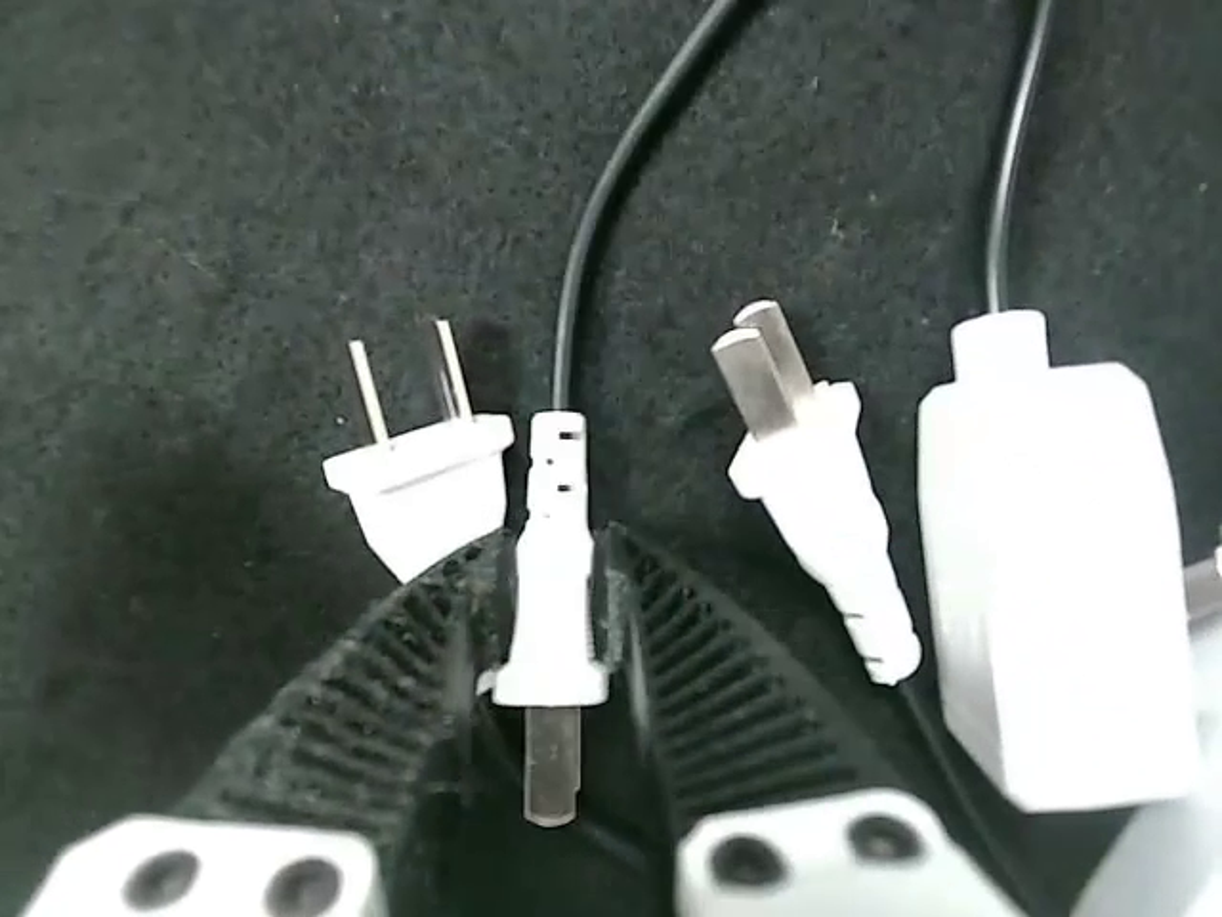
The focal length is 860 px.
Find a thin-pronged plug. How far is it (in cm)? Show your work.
Position in the image: (411, 476)
Opposite edges: (339, 490), (468, 406)
Apparent size = √((468 − 339)² + (490 − 406)²) = 154 px
True size ≈ 2.1 cm
Distance from the camera = focal length × true size / apparent size = 860 × 2.1 / 154 = 11.7 cm
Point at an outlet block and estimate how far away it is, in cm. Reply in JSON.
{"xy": [1051, 575], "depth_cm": 9.9}
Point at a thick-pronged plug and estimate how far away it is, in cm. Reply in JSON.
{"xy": [825, 501], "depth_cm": 11.2}
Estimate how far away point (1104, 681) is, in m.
0.099
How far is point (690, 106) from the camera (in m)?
0.124
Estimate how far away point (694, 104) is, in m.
0.124
